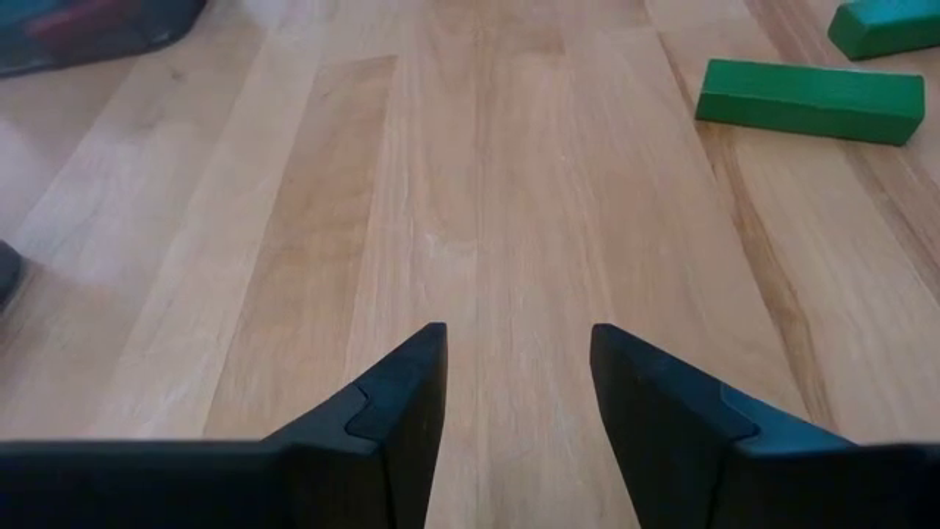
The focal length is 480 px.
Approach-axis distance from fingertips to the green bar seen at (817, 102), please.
That'd be 0.09 m.
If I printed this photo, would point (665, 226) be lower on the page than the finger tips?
No.
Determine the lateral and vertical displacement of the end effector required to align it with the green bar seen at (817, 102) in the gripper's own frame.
It's 0.12 m to the right and 0.05 m up.
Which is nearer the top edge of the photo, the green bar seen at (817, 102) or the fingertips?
The green bar seen at (817, 102) is closer to the top edge than the fingertips.
